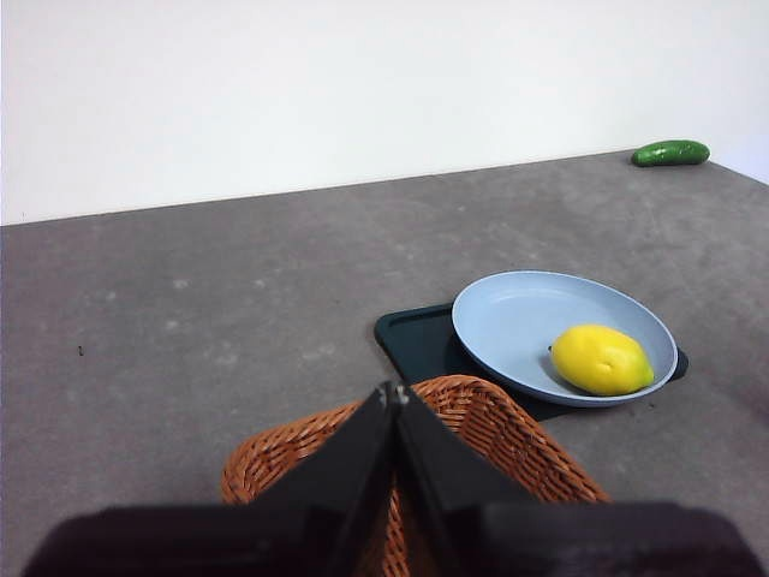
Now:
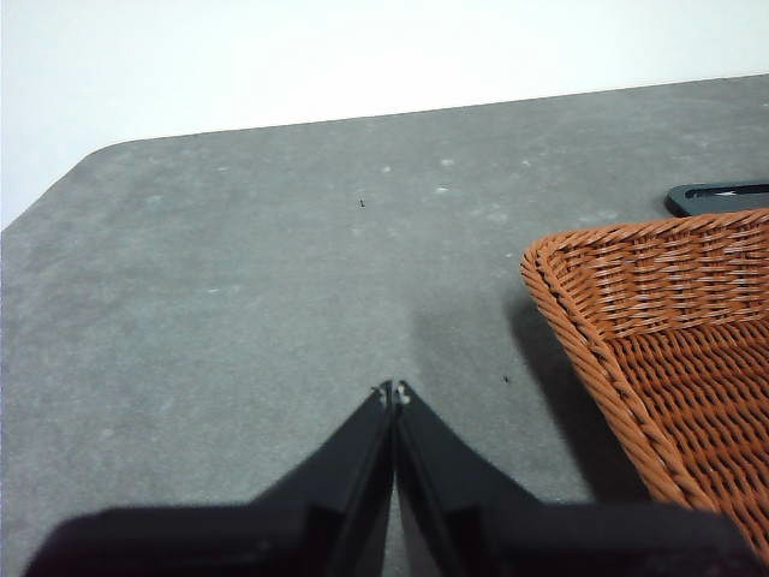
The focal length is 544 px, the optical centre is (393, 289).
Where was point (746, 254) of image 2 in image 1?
hidden
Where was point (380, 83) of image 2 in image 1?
[105, 182]
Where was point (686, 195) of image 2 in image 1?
[389, 325]
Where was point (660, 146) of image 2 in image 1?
[376, 259]
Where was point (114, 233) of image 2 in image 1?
out of view
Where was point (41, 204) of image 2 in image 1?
out of view
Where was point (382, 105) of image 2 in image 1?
[110, 202]
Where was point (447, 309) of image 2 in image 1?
[167, 496]
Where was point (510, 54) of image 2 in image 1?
[244, 155]
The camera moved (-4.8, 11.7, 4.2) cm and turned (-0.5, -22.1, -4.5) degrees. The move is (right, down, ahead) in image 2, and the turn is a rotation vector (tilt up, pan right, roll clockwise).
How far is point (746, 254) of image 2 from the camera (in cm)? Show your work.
Match in image 1: hidden, so can't triangulate
Estimated depth ≈ 30.8 cm
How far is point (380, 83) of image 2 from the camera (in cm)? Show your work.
Match in image 1: (105, 182)
Lens distortion: small
With the camera's turn undone = (105, 182) rotated by (0.5, 22.1, 4.5) degrees = (345, 177)
Shift in y = 177 - 83 = 94 px
Pixels from centre = 177 - 289 = -112 px
Depth = (focal length × move down - pixels from centre × move ahead) / shift = (544 × 11.7 - (-112) × 4.2) / 94 = (6364.8 - (-470.4)) / 94 = 6835.2 / 94 = 72.7 cm
